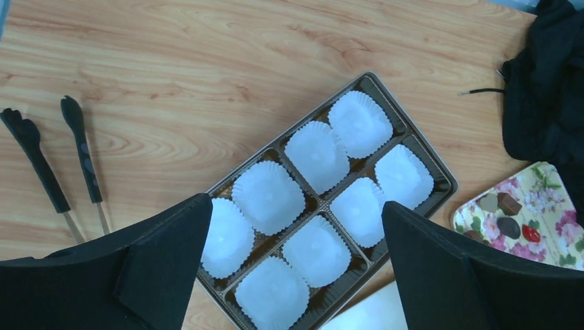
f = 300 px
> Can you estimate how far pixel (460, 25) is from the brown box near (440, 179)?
~27.4 cm
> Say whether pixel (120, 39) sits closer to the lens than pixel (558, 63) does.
yes
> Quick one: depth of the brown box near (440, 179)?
~40.2 cm
